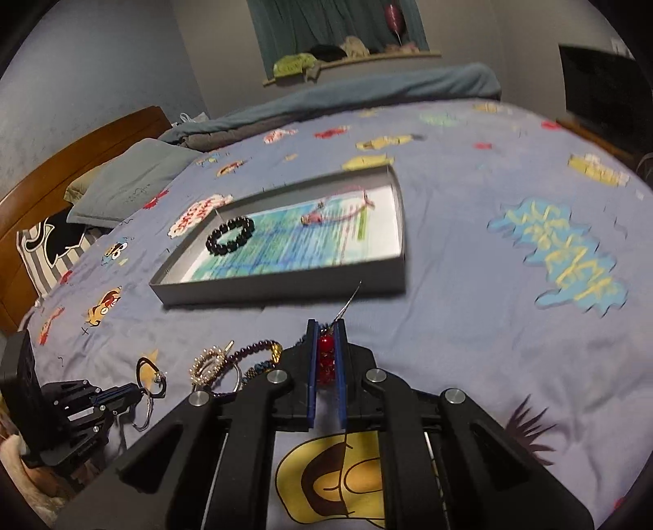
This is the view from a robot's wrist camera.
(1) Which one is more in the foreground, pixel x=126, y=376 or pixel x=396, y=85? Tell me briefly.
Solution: Looks like pixel x=126, y=376.
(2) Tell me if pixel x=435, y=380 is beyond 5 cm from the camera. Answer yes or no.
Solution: yes
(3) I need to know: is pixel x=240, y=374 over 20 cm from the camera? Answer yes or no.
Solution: no
